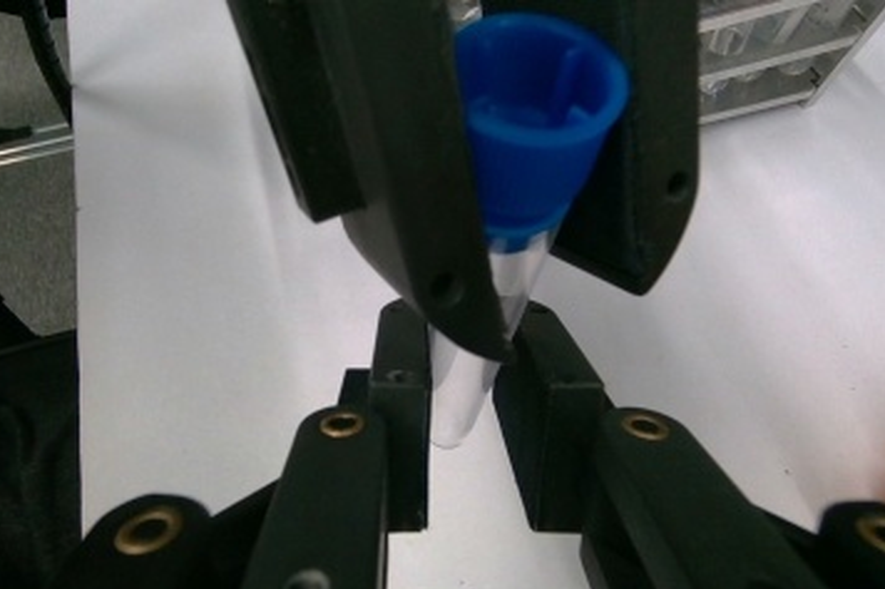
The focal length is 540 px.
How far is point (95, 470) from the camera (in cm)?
21.1
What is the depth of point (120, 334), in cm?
23.6
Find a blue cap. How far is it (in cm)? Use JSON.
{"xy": [540, 73], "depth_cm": 5.7}
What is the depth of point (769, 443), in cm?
20.3
